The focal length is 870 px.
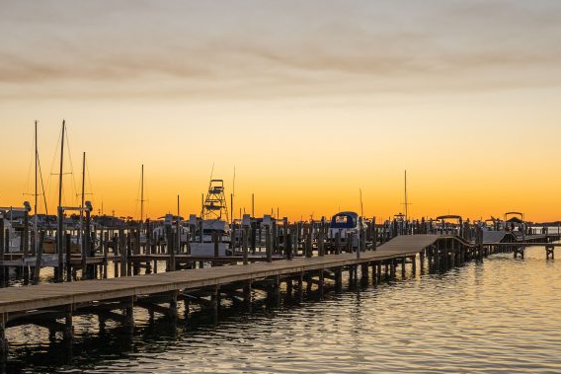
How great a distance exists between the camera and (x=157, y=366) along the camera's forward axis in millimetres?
19985

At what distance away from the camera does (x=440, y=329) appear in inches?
1070

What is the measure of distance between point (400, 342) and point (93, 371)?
8.85 meters

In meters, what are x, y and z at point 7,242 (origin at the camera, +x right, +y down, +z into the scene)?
(-17.50, 3.58, 54.28)

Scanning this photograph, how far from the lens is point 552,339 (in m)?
25.1

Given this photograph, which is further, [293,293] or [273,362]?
[293,293]

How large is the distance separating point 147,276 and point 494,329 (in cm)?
1158

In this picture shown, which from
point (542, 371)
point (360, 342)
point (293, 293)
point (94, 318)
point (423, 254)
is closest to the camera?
point (542, 371)

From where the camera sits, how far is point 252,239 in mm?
69219

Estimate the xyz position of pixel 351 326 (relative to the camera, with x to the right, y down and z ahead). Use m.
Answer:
(2.21, 4.43, 27.99)

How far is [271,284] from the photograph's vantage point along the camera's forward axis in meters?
36.8

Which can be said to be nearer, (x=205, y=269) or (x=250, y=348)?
(x=250, y=348)

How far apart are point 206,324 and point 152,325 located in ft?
6.24

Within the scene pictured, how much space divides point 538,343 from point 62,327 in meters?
12.8

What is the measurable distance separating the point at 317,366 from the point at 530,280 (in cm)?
3339

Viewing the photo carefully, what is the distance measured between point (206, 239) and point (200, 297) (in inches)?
1471

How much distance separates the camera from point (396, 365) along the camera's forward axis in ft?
66.7

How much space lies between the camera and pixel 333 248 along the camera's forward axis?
6939cm

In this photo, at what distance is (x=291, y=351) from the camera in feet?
73.7

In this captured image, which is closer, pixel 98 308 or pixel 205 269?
pixel 98 308

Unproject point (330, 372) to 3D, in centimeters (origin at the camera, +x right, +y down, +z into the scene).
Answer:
(108, 409, 1935)

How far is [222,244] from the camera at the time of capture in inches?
2755

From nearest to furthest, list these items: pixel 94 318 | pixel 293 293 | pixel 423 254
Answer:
pixel 94 318
pixel 293 293
pixel 423 254
